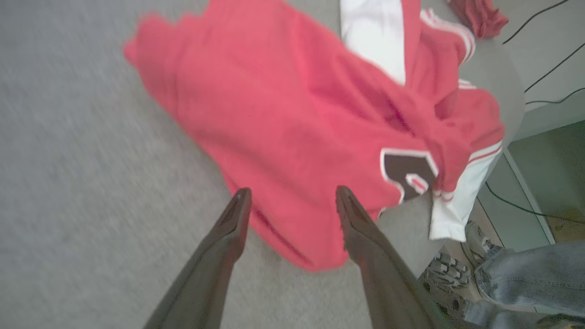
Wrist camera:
Guess how far the surface at (82, 178) is from the lens. I need it in cm.
11.0 cm.
Pick the nearer of the surface at (139, 236) and the shoe at pixel (448, 274).
The surface at (139, 236).
Tell me which of the surface at (167, 205) and the surface at (379, 39) sits nearer to the lens.
The surface at (167, 205).
Work out how far the surface at (429, 258) is from the camera's viewpoint. I need it in cm.
22.8 cm.
Give the depth of the surface at (309, 264) relative to the camera. I need it in cm.
14.0 cm.
Say how far the shoe at pixel (448, 274) is from the surface at (167, 205). I need it in cm.
55.1 cm.
